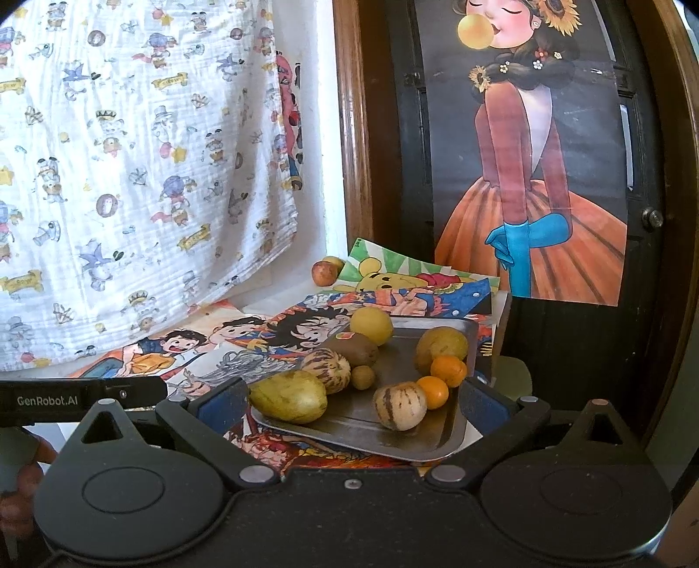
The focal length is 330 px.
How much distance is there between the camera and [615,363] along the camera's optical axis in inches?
30.31

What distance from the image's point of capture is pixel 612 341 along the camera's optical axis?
2.506 ft

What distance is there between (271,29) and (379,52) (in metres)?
0.36

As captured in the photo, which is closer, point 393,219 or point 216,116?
point 216,116

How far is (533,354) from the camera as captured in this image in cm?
91.0

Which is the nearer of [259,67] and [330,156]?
[259,67]

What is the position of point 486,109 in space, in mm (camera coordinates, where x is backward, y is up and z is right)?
(-762, 549, 381)

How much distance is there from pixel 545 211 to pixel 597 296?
0.978 feet

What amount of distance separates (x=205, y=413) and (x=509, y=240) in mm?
936

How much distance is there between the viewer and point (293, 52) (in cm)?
65.5

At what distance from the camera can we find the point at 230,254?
0.59m

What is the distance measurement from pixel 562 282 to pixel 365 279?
0.58 m

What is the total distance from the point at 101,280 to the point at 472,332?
54.0 cm

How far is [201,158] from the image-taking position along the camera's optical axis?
48.2cm

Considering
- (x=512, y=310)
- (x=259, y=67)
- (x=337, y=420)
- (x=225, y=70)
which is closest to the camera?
(x=337, y=420)

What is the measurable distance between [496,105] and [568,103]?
218 millimetres

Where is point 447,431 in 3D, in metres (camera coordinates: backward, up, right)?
(-0.263, -0.114, 0.083)

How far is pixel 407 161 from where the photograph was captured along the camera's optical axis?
0.94 meters

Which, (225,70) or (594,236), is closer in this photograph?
(225,70)

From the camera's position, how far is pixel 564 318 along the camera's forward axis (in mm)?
831

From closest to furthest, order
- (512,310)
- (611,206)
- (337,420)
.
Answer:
(337,420) < (611,206) < (512,310)

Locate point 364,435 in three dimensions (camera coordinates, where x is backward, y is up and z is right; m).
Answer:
(-0.274, -0.120, 0.010)

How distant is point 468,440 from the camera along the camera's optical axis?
24.5 cm
